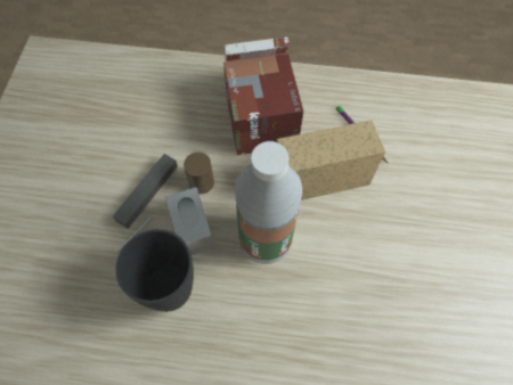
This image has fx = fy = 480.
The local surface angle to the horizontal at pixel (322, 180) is 90°.
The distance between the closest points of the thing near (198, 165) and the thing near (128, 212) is 2 cm.
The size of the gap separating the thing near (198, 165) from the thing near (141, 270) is 8 cm.
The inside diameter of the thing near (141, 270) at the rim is 7 cm.
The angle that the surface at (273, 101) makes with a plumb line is 90°.
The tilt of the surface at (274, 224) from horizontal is 89°.
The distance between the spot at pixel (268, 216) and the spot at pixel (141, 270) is 17 cm.
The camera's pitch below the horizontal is 65°.
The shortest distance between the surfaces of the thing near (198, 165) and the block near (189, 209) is 1 cm.
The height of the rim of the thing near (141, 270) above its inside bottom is 8 cm.
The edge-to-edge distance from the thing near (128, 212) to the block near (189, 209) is 3 cm.
